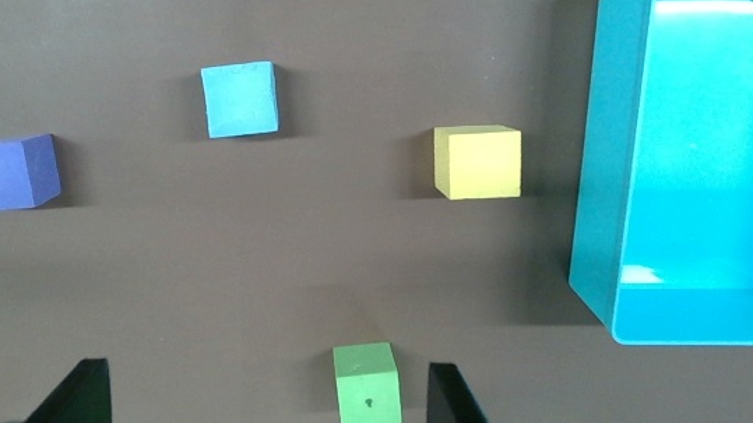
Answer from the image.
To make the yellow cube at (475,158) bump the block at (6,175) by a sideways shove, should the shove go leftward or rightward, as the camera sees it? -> leftward
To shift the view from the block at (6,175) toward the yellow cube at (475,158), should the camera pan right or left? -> right
